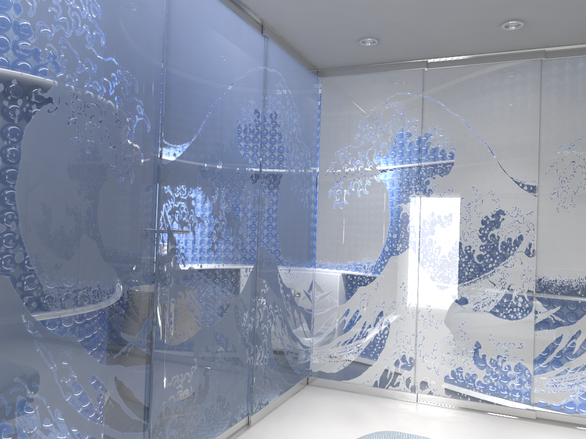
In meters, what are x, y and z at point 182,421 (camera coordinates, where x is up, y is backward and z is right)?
(-1.09, -2.74, -0.60)

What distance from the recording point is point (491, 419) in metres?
3.71

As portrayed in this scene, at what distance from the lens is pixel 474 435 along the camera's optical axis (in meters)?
3.42

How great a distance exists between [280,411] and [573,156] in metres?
2.84

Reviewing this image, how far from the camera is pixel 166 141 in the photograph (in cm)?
255

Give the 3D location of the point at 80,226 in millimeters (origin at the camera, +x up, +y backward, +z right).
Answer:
(-27, -2082, -872)

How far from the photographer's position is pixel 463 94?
3987mm

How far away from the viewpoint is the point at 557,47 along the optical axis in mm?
3707

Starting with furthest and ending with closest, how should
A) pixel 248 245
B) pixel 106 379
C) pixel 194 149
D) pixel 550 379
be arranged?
pixel 550 379
pixel 248 245
pixel 194 149
pixel 106 379

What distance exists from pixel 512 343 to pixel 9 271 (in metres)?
3.40

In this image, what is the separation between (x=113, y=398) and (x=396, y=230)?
2582mm

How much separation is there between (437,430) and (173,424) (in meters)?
1.85

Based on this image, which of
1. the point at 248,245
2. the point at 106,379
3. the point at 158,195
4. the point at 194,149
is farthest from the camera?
the point at 248,245

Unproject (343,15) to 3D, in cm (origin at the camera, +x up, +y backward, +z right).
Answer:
(133, -331, 33)

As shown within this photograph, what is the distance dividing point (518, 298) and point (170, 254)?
2632 millimetres

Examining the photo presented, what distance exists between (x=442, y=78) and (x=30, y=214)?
10.7 ft

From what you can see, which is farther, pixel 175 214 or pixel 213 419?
pixel 213 419

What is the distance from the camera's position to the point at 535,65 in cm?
379

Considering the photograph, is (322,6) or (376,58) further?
(376,58)

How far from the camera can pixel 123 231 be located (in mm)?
2319

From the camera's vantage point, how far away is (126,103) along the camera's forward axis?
7.60 feet

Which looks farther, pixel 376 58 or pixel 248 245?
pixel 376 58

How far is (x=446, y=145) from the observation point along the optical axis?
13.2ft
